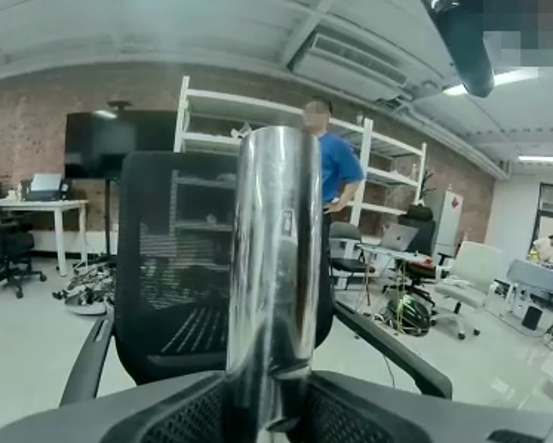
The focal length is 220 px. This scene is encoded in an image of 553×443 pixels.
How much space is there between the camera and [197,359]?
0.41m

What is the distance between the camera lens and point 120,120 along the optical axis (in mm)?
2043

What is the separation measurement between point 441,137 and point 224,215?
4.88 m

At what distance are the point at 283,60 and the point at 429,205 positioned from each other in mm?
3160

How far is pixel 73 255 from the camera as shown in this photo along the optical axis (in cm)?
228.0

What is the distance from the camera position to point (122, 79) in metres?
2.37

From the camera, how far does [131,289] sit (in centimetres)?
35.2

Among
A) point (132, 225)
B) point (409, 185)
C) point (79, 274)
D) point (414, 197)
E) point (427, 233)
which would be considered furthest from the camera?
point (414, 197)

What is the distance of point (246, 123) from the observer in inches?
99.68

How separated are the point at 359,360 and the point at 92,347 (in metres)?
1.49

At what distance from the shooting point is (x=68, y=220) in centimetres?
224.5

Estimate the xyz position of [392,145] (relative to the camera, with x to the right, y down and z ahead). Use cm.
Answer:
(155.2, -105.6, 291.1)

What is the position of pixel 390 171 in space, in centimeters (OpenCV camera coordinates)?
(189.9, -88.4, 363.7)

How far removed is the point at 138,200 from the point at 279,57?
11.116ft

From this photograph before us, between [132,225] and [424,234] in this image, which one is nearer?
[132,225]

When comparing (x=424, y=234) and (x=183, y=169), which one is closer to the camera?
(x=183, y=169)

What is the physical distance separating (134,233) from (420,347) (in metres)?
2.03

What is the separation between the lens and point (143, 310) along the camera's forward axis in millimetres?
353

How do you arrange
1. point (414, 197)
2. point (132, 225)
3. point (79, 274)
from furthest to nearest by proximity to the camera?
point (414, 197) > point (79, 274) > point (132, 225)

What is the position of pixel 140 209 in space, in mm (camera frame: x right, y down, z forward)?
(-267, -31, 405)

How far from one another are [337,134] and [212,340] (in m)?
3.02

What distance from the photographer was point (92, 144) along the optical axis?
6.480 feet

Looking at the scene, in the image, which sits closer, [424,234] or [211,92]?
[211,92]
